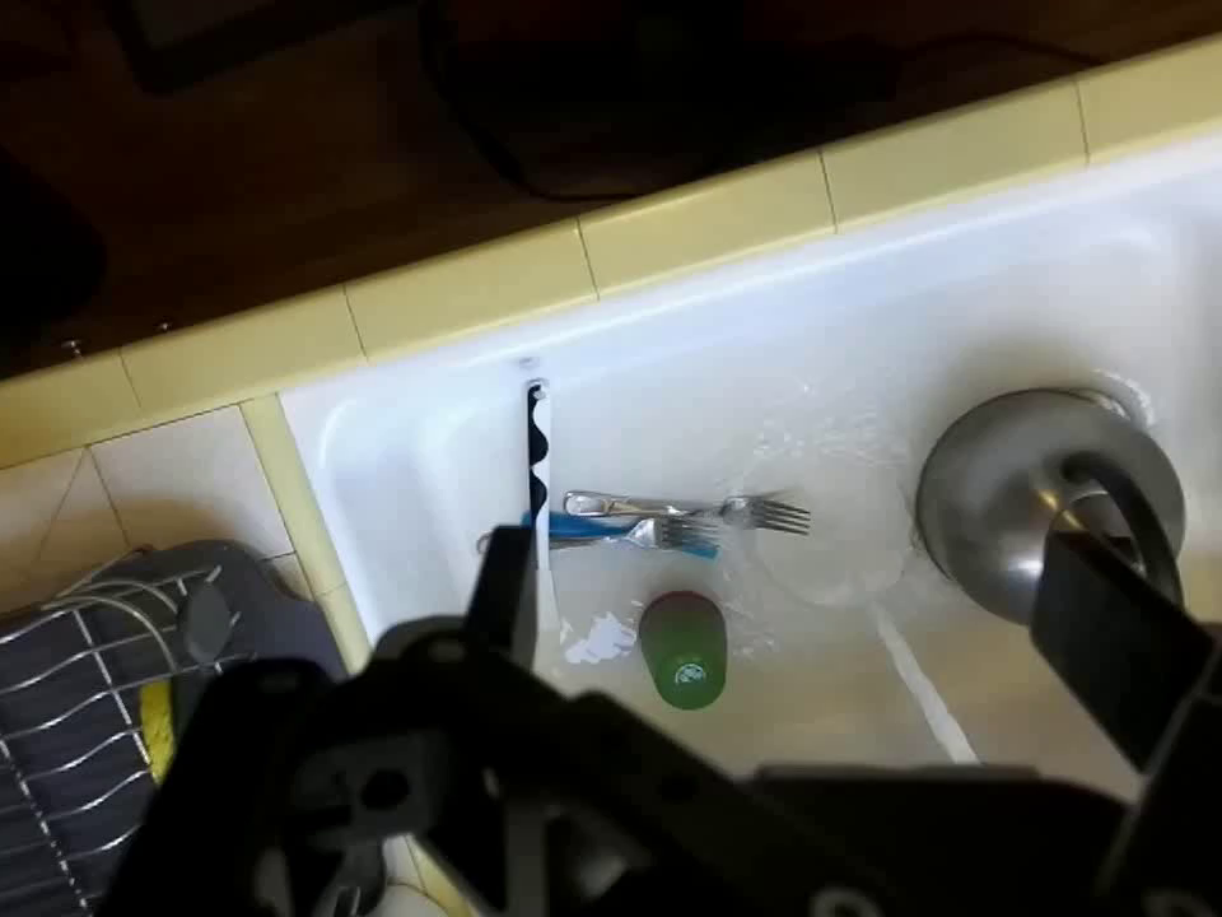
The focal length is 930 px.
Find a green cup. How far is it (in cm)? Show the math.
Location: (686, 662)
Edges: (639, 650), (727, 650)
Apparent span = 727 - 639 = 88 px
Physical span ≈ 7.6 cm
Depth = focal length * physical span / apparent span = 930 * 7.6 / 88 = 80.3 cm
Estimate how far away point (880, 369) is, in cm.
78.4
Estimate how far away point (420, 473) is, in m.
0.790
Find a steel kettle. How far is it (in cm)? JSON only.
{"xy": [994, 496], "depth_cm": 74.3}
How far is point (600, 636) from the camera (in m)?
0.849
